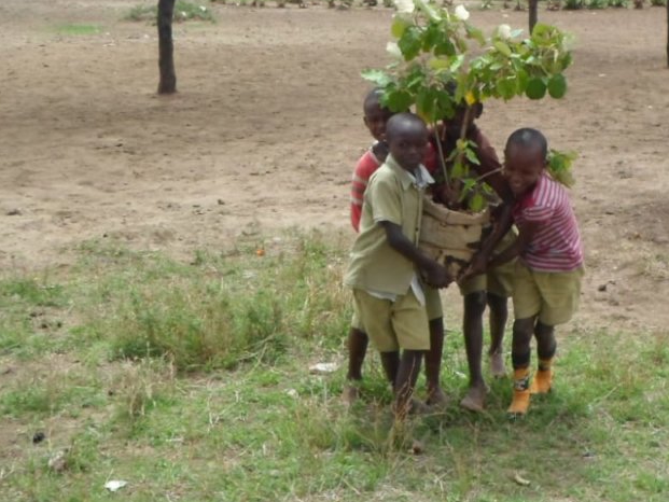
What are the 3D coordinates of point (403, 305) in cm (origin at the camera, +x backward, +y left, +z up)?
(-392, -25, -20)

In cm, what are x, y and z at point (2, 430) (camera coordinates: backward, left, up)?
(-415, 123, -67)

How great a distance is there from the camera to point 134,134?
10.1 metres

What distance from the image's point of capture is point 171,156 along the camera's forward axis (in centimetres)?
915

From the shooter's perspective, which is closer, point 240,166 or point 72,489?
point 72,489

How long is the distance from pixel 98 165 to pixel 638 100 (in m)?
5.91

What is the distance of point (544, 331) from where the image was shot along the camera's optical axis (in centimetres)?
421

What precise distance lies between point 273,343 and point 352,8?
2250cm

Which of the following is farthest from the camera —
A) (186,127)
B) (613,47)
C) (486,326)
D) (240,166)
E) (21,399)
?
(613,47)

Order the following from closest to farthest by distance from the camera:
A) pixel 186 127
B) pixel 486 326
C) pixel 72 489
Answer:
pixel 72 489 < pixel 486 326 < pixel 186 127

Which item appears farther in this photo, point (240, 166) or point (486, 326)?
point (240, 166)

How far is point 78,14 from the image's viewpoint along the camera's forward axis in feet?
78.6

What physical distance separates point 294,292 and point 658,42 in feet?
46.7

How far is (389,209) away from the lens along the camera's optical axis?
373cm

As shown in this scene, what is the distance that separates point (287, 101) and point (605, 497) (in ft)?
28.7

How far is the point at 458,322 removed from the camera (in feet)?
17.1

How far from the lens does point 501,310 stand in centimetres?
437

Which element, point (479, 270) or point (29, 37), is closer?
point (479, 270)

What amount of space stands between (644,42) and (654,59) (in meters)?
2.80

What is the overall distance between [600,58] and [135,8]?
1216 cm

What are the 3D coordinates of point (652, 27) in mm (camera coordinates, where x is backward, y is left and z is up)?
(-21221, -6318, 4452)

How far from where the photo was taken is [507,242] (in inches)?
161

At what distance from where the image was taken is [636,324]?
5.13 m
